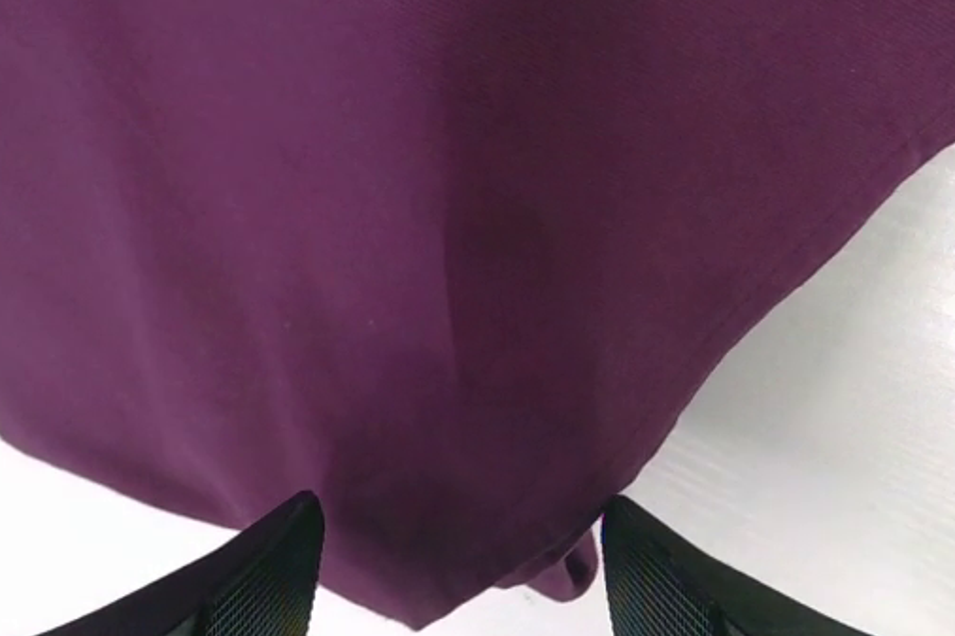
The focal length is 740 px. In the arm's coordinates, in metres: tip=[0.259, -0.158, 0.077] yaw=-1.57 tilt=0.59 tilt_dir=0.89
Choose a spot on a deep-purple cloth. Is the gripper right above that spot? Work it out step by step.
Deep-purple cloth: pixel (402, 236)
Where the gripper would land: (461, 514)
Error right in the image ≈ -0.013 m
Error up in the image ≈ 0.055 m
Image right, in the arm's axes = (cos(yaw), sin(yaw)) = (cos(-1.57), sin(-1.57)) = (0.001, -1.000)
Image up, in the arm's axes = (-sin(yaw), cos(yaw)) = (1.000, 0.001)
Move = error right × image right + error up × image up = -0.013 × (0.001, -1.000) + 0.055 × (1.000, 0.001) = (0.055, 0.013) m
Target = tip + move = (0.259, -0.158) + (0.055, 0.013) = (0.314, -0.145) m
Length of the move = √(0.055² + 0.013²) = 0.057 m
Lined up (within 0.02 m)? 0.057 ≥ 0.02, so no
